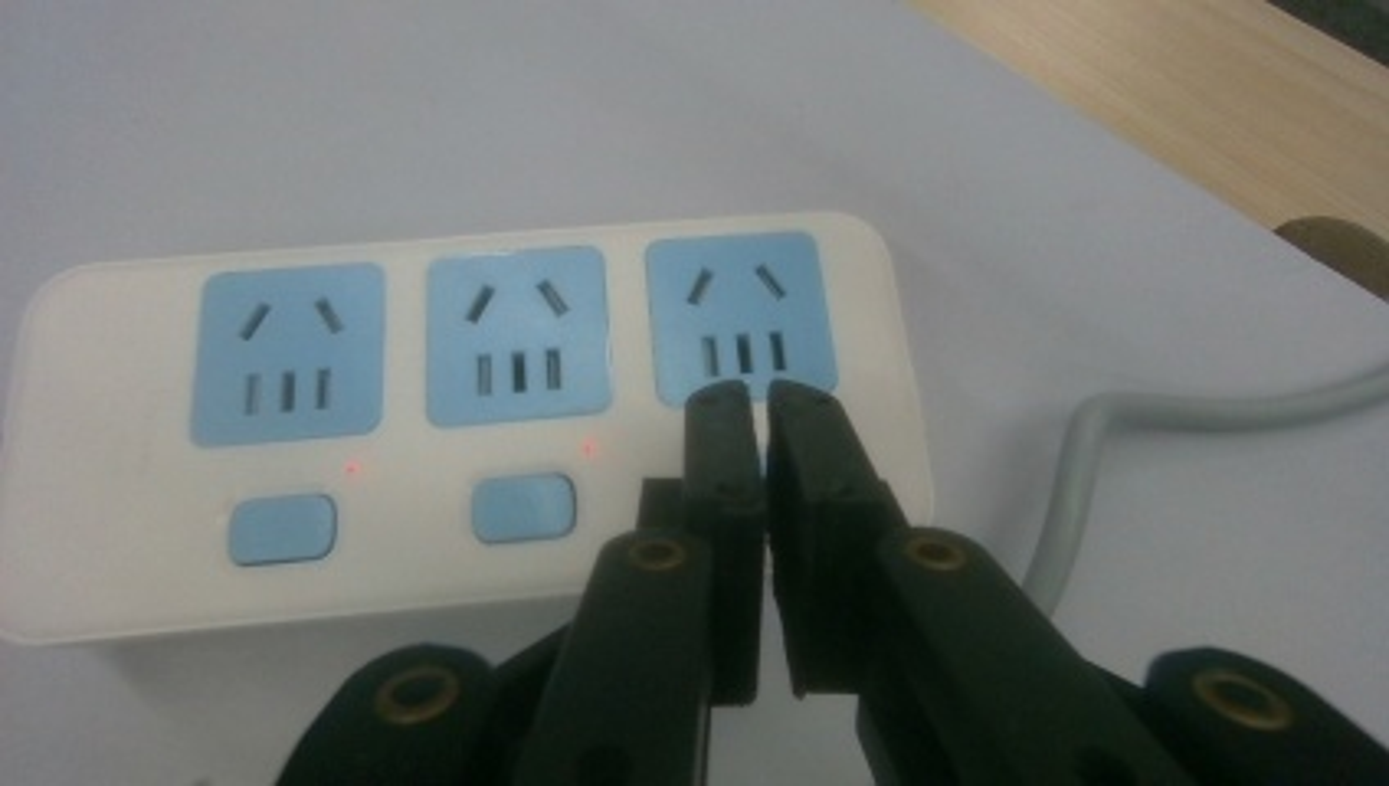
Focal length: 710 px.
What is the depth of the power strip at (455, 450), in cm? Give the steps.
Actual span: about 6.9 cm
Edges: (436, 239), (470, 601)
Apparent span = sqrt((470 - 436)^2 + (601 - 239)^2) = 364 px
Distance from the camera = focal length * actual span / apparent span = 710 * 6.9 / 364 = 13.5 cm
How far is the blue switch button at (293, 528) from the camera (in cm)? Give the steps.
Actual span: about 1.8 cm
Edges: (232, 534), (336, 525)
Apparent span = sqrt((336 - 232)^2 + (534 - 525)^2) = 104 px
Distance from the camera = focal length * actual span / apparent span = 710 * 1.8 / 104 = 12.3 cm
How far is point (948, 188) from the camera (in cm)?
18.2
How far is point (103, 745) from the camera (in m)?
0.140
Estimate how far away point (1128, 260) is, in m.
0.179
